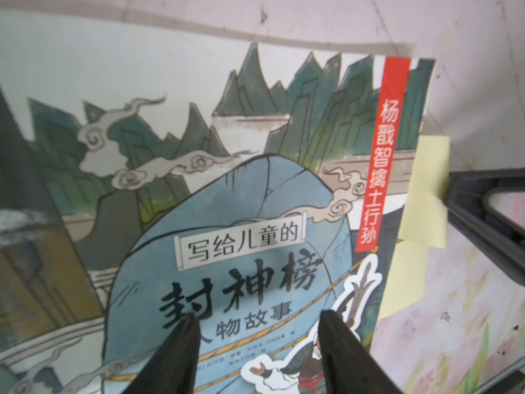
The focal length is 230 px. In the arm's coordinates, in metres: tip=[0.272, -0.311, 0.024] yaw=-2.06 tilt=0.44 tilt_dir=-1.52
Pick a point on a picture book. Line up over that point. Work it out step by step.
Picture book: at (220, 208)
Going straight down, the gripper lands at: (256, 315)
Error right in the image: about -0.015 m
Error up in the image: about 0.049 m
Image right, in the arm's axes = (cos(yaw), sin(yaw)) = (cos(-2.06), sin(-2.06)) = (-0.470, -0.883)
Image up, in the arm's axes = (-sin(yaw), cos(yaw)) = (0.883, -0.470)
Move = error right * image right + error up * image up = -0.015 * (-0.470, -0.883) + 0.049 * (0.883, -0.470) = (0.050, -0.010) m
Goal = tip + move = (0.272, -0.311) + (0.050, -0.010) = (0.322, -0.321) m
Length of the move = sqrt(0.050^2 + (-0.010)^2) = 0.051 m
Lined up to begin with (within 0.02 m)? 0.051 >= 0.02, so no
